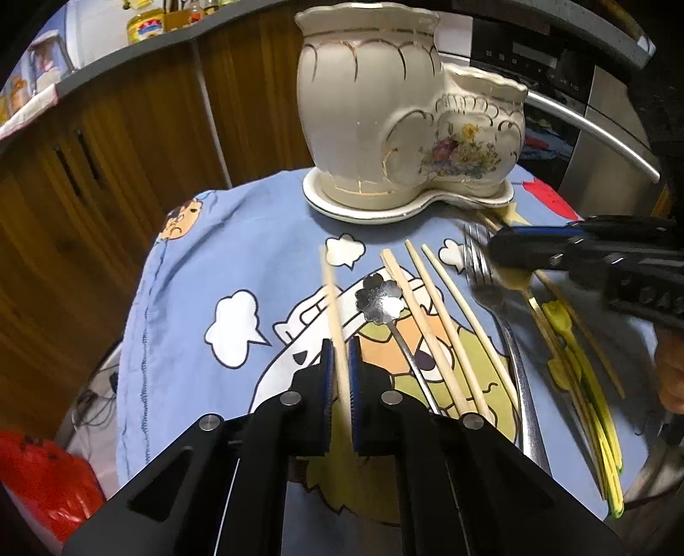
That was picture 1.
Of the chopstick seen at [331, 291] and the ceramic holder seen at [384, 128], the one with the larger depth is the chopstick.
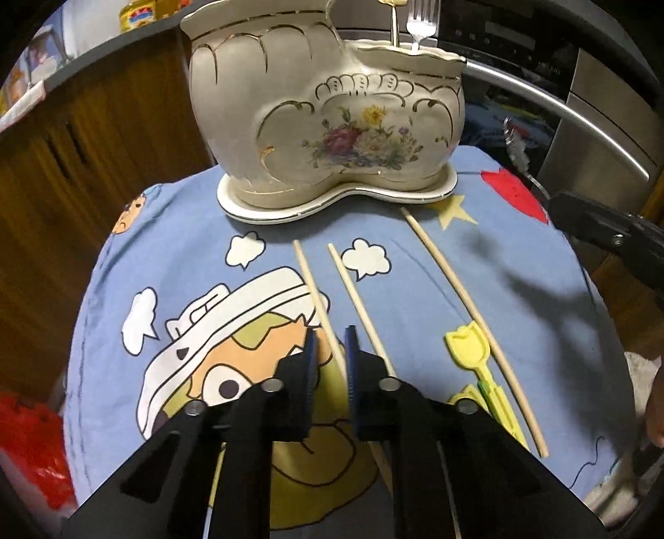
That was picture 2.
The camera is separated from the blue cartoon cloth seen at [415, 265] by 15.7 centimetres.
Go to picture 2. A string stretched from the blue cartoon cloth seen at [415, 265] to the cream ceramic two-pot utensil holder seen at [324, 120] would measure 10.2 centimetres.
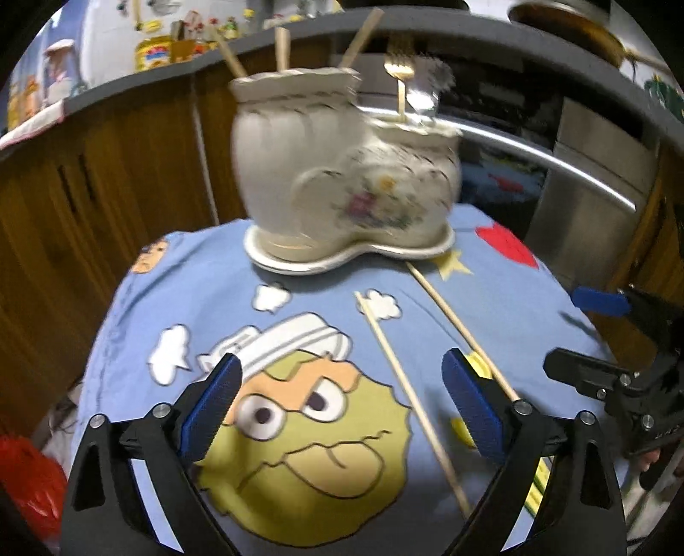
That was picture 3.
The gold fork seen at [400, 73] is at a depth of 19.1 centimetres.
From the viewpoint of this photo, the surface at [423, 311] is 18.9 centimetres away.
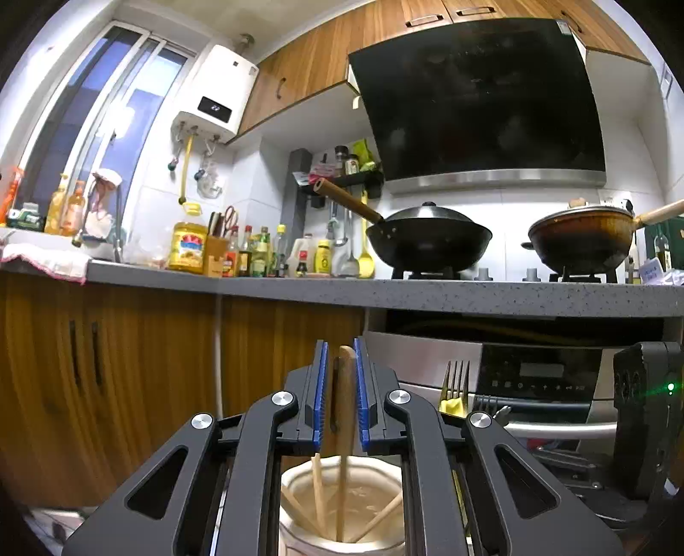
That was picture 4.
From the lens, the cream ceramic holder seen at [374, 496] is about 13.2 centimetres away.
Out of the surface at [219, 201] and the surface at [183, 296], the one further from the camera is the surface at [219, 201].
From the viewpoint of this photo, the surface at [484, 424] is 6.2 centimetres away.
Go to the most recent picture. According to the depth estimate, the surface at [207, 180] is 116.1 centimetres from the camera.
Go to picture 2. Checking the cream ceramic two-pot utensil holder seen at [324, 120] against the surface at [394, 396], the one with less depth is the surface at [394, 396].
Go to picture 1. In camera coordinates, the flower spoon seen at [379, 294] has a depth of 15.0 centimetres.
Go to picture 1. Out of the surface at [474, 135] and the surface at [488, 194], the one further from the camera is the surface at [488, 194].
